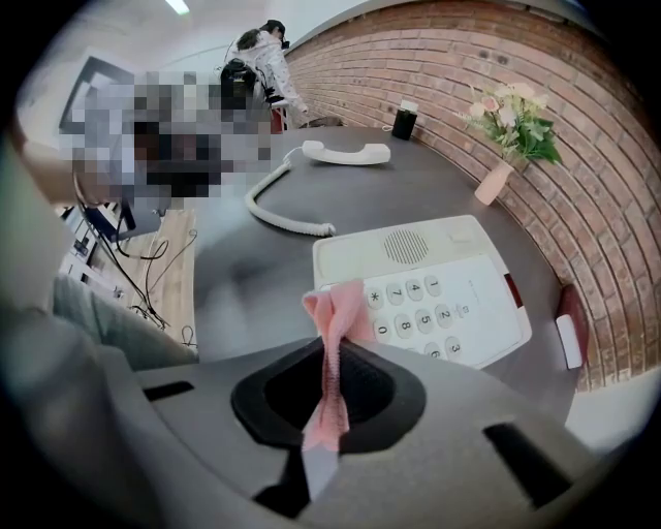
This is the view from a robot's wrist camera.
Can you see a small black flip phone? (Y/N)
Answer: N
What is the direct line distance between pixel <412, 178> and the phone located at <435, 278>? (in millimetres)
(Use "NOT_FOUND" if it's out of view.)
Answer: 315
How far do you reckon pixel <351, 304> is from pixel <311, 236>? (in millimetres)
Answer: 128
Pixel <383, 218> is how far from the camera? (in millimetres)
Answer: 245
Give the pixel coordinates of the pink cloth. (Use "NOT_FOUND" if it's out of view.)
Answer: <338, 309>
